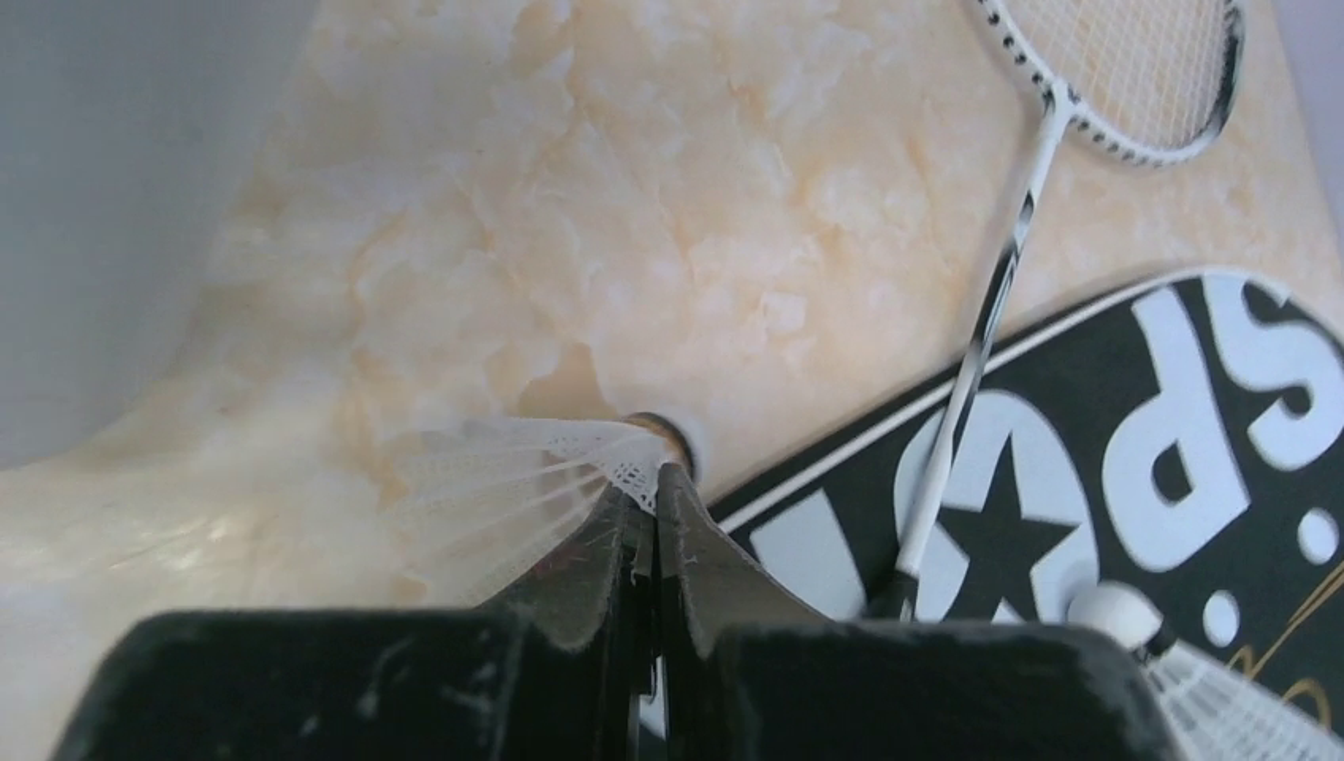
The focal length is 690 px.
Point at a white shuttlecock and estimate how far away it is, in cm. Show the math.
Location: (506, 479)
Opposite edges: (405, 541), (651, 413)
Apparent size = sqrt((651 - 405)^2 + (541 - 413)^2) = 277 px
True size ≈ 7.3 cm
Distance from the camera = focal length * true size / apparent size = 690 * 7.3 / 277 = 18.2 cm
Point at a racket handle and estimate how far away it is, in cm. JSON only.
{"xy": [893, 603], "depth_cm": 19.7}
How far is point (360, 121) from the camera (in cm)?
17.9
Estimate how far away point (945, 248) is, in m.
0.257
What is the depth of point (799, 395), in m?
0.219
